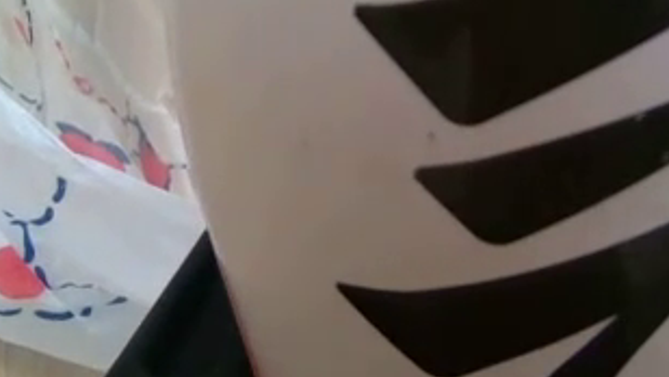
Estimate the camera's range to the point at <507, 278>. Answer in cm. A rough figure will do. 6 cm
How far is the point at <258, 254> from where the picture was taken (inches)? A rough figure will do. 3 in
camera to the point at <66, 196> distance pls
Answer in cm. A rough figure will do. 19 cm
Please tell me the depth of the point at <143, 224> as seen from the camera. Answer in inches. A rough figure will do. 8 in
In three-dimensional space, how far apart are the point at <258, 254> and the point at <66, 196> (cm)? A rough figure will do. 13 cm
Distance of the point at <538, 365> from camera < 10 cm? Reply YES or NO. YES
